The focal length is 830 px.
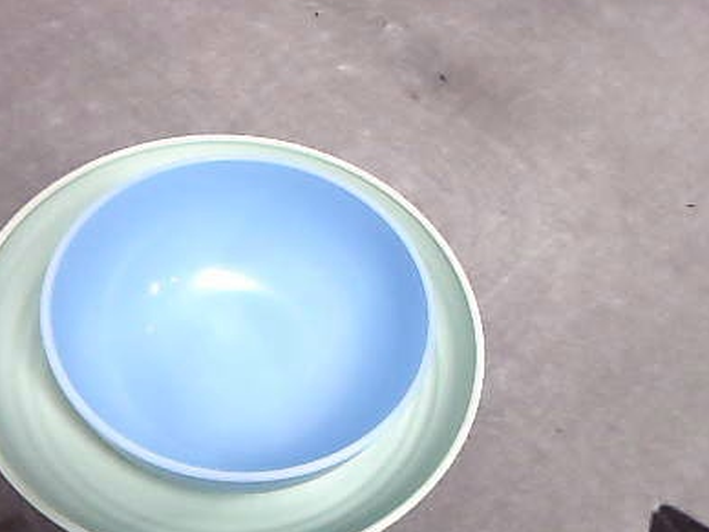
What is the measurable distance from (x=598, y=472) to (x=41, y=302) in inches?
8.79

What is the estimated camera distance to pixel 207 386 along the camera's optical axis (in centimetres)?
31.7

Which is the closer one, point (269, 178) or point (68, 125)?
point (269, 178)

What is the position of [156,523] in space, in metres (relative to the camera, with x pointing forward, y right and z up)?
(0.246, -0.060, -0.078)

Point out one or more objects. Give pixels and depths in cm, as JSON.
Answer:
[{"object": "bowl", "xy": [236, 313], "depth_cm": 33.9}, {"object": "plate", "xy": [61, 465], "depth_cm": 25.0}]

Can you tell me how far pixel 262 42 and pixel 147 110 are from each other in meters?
0.080

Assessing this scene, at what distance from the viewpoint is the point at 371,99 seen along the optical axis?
44.5cm

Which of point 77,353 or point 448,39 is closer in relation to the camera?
point 77,353

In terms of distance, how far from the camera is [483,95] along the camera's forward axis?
45.9cm

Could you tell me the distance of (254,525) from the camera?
9.92 inches

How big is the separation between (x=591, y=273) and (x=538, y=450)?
0.101 m

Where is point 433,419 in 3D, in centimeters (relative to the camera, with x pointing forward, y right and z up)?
(28.0, 2.7, -5.2)

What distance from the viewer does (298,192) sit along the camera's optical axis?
12.93 inches

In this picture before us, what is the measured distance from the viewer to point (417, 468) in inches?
10.47

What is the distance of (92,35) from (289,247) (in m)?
0.191

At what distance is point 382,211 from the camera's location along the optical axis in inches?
12.63

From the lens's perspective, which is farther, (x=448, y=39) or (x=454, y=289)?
(x=448, y=39)

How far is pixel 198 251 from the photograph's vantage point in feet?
1.087
